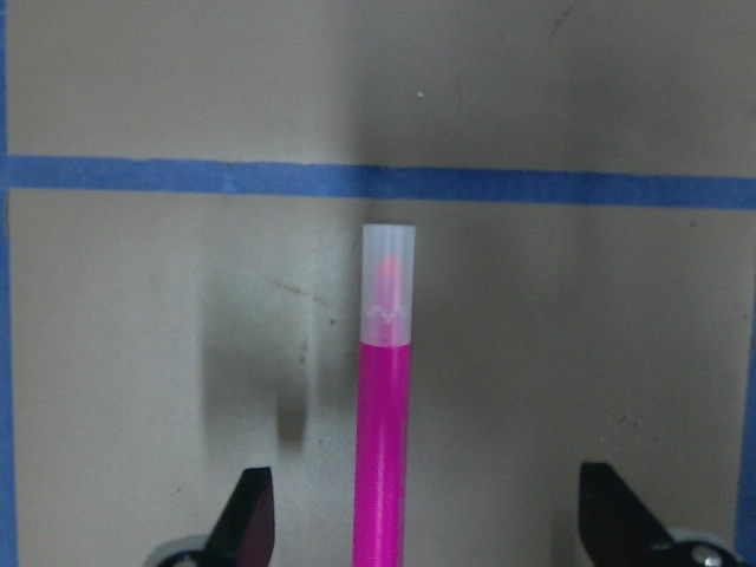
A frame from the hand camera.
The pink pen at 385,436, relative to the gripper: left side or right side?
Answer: Left
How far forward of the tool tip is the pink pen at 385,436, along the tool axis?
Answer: Roughly 1.0 cm
